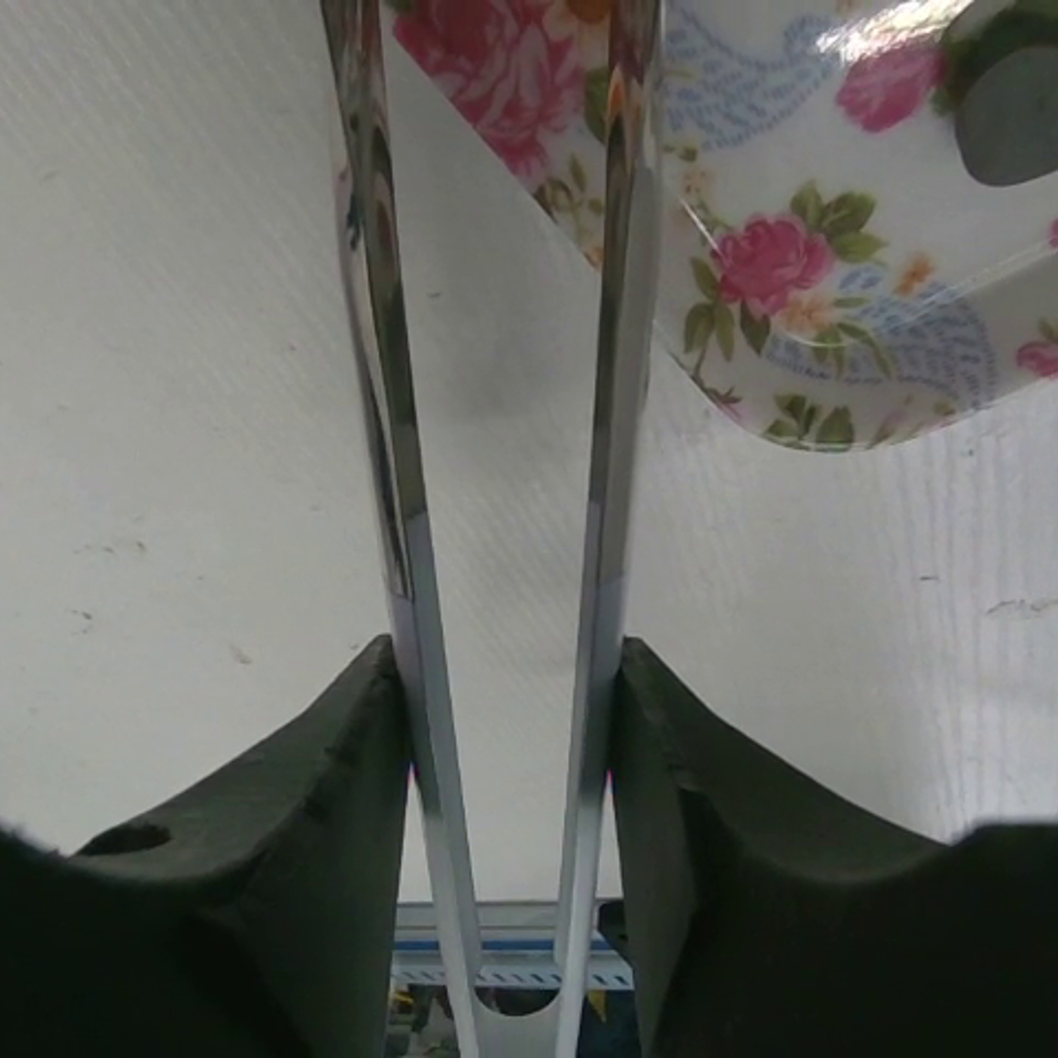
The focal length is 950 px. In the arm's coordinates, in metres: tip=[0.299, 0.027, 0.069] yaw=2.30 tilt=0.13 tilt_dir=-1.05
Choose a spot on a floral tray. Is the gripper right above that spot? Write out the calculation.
Floral tray: pixel (887, 287)
Where the gripper would land: (548, 423)
Offset right in the picture ≈ 0.053 m
Offset up in the picture ≈ 0.037 m
Picture right, in the arm's axes = (cos(yaw), sin(yaw)) = (cos(2.30), sin(2.30)) = (-0.666, 0.746)
Picture up, in the arm's axes = (-sin(yaw), cos(yaw)) = (-0.746, -0.666)
Move = offset right * picture right + offset up * picture up = 0.053 * (-0.666, 0.746) + 0.037 * (-0.746, -0.666) = (-0.063, 0.015) m
Goal = tip + move = (0.299, 0.027) + (-0.063, 0.015) = (0.236, 0.042) m
Distance to move = sqrt((-0.063)^2 + 0.015^2) = 0.065 m
Lined up (within 0.02 m)? 0.065 >= 0.02, so no
